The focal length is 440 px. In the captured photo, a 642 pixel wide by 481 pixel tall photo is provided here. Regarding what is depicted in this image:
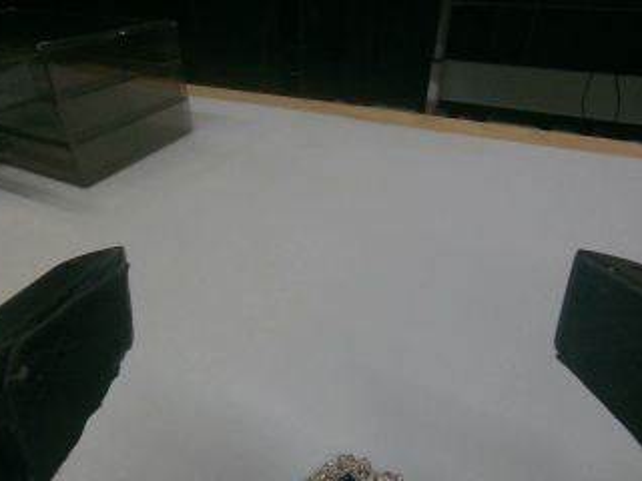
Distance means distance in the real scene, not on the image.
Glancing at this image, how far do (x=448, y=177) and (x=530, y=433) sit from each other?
0.22 meters

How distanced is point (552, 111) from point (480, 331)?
1654 millimetres

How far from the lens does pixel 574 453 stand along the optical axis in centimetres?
16.9

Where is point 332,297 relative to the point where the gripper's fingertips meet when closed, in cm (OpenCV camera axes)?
(0.3, 2.4, 12.4)

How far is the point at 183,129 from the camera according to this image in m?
0.41

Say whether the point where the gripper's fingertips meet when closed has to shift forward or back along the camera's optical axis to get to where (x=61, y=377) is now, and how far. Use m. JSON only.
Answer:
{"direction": "back", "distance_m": 0.047}

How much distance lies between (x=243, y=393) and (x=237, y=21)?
62.96 inches

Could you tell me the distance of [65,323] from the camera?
0.07 metres

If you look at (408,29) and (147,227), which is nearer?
(147,227)

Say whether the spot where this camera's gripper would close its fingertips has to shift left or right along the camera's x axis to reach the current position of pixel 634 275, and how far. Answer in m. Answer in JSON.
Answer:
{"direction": "right", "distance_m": 0.050}

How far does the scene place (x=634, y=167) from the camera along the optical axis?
0.37 metres

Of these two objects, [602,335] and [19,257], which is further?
[19,257]

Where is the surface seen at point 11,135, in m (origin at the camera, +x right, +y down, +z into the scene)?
(-0.252, -0.086, 0.338)

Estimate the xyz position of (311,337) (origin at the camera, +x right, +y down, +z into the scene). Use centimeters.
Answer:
(-0.5, 4.7, 21.3)

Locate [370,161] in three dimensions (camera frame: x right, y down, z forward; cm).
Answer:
(4.1, -6.8, 37.5)

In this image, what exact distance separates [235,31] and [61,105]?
4.621 ft

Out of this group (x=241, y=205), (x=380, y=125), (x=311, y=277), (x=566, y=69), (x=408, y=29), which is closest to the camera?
(x=311, y=277)

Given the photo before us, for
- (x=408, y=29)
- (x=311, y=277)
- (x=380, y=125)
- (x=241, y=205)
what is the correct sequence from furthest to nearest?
1. (x=408, y=29)
2. (x=380, y=125)
3. (x=241, y=205)
4. (x=311, y=277)

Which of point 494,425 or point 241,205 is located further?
point 241,205

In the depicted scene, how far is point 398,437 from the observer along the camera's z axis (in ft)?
0.56

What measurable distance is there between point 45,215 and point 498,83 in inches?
65.79

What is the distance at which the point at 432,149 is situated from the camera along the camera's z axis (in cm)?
39.6

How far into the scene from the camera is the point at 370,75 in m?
1.87

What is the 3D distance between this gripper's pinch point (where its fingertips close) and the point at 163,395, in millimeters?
117

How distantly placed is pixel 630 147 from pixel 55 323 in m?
0.52

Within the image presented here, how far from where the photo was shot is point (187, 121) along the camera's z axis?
41.6cm

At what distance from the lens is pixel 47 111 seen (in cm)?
30.3
